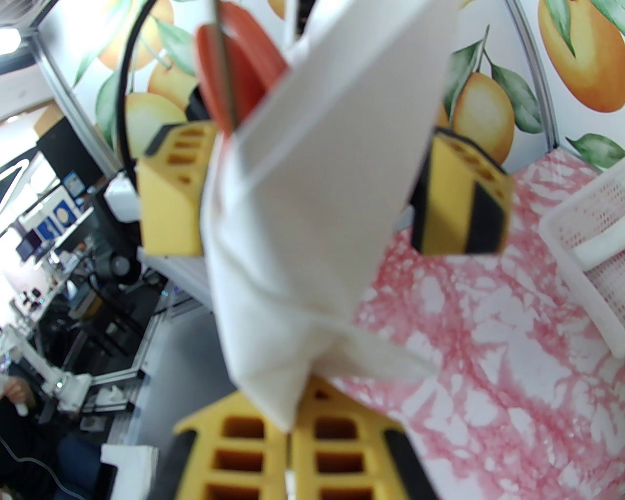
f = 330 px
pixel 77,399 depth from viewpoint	0.73 m.
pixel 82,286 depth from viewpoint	2.81 m.
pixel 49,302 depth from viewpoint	2.63 m.
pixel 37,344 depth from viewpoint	2.13 m.
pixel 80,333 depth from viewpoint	2.88 m.
